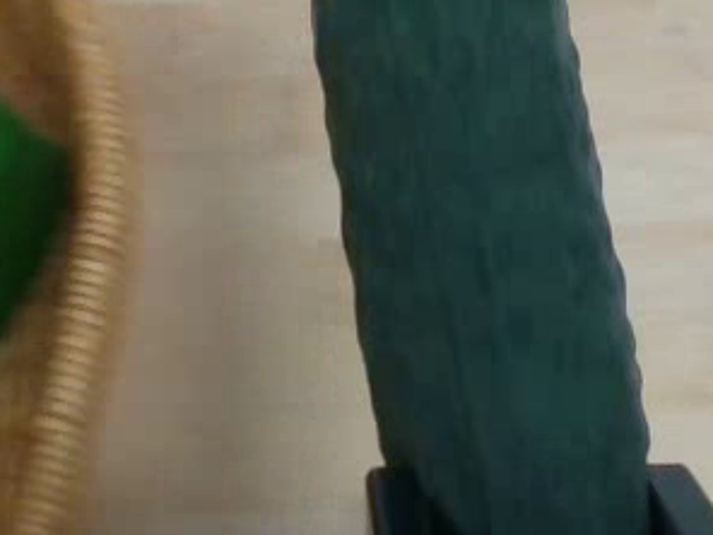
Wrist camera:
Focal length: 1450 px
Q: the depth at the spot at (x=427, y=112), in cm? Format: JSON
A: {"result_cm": 17.9}
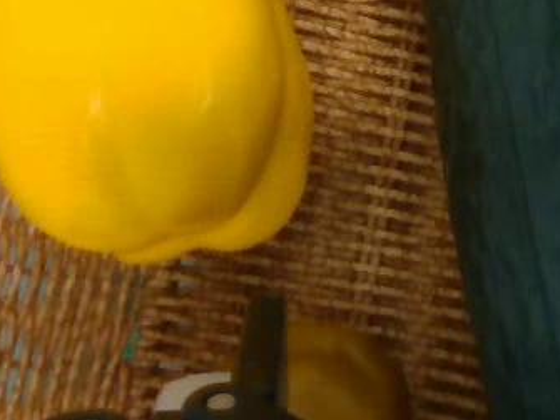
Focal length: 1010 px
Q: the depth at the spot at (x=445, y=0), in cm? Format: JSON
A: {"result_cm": 22.3}
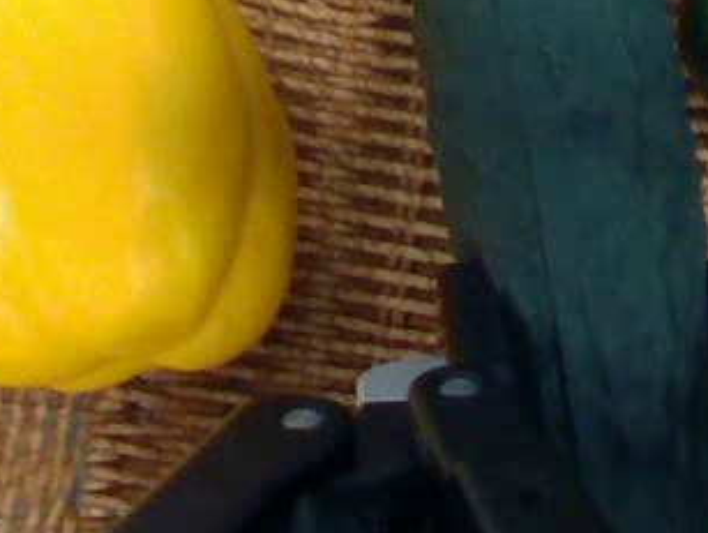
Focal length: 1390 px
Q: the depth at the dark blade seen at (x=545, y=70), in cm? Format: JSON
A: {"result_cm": 17.4}
